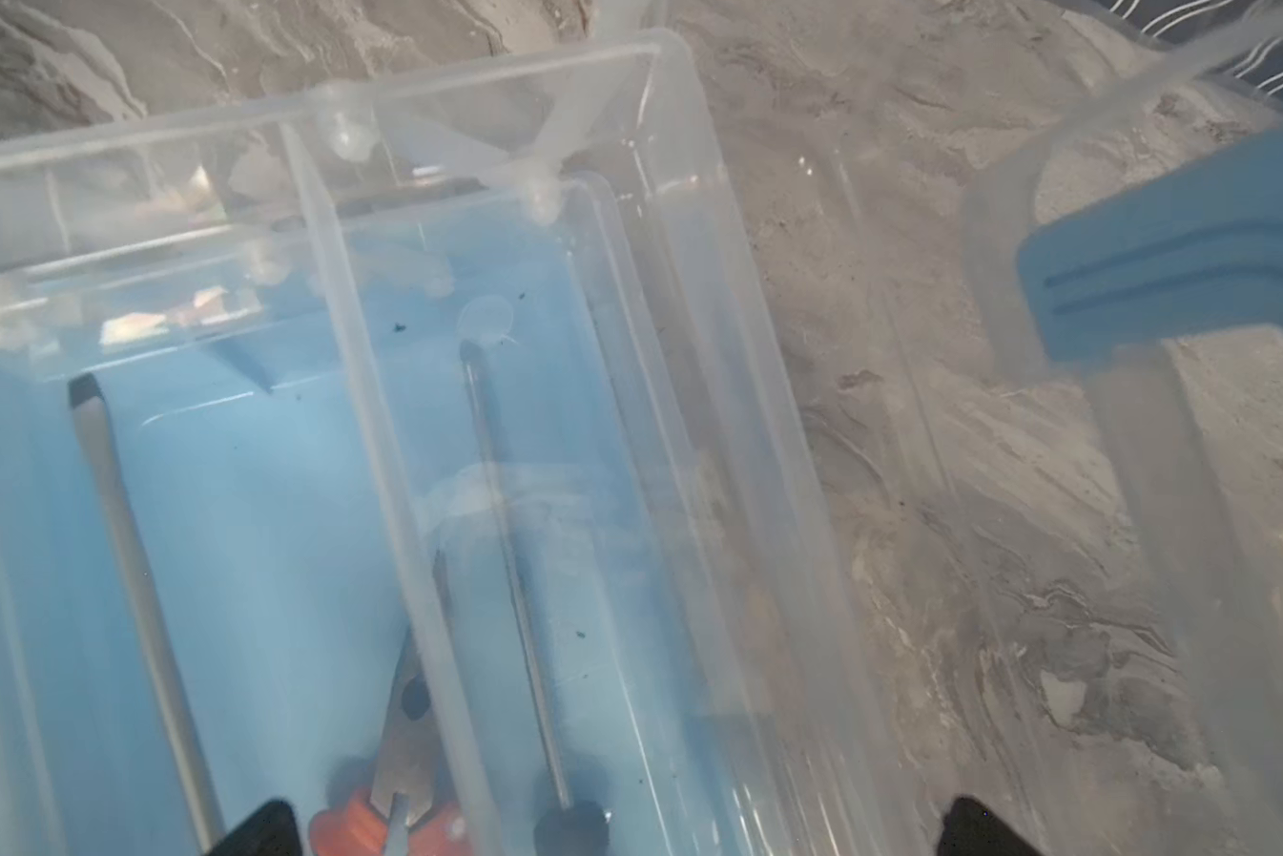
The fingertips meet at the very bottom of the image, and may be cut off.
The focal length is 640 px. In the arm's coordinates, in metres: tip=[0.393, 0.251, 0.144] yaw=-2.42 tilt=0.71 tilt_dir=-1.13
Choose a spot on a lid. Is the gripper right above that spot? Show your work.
Lid: pixel (1226, 471)
Where the gripper would land: (545, 720)
Gap right in the image ≈ 0.325 m
Gap up in the image ≈ 0.099 m
Image right, in the arm's axes = (cos(yaw), sin(yaw)) = (cos(-2.42), sin(-2.42)) = (-0.751, -0.661)
Image up, in the arm's axes = (-sin(yaw), cos(yaw)) = (0.661, -0.751)
Move = gap right * image right + gap up * image up = 0.325 * (-0.751, -0.661) + 0.099 * (0.661, -0.751) = (-0.179, -0.289) m
Target = tip + move = (0.393, 0.251) + (-0.179, -0.289) = (0.214, -0.038) m
Length of the move = sqrt((-0.179)^2 + (-0.289)^2) = 0.340 m
Lined up (within 0.02 m)? 0.340 >= 0.02, so no
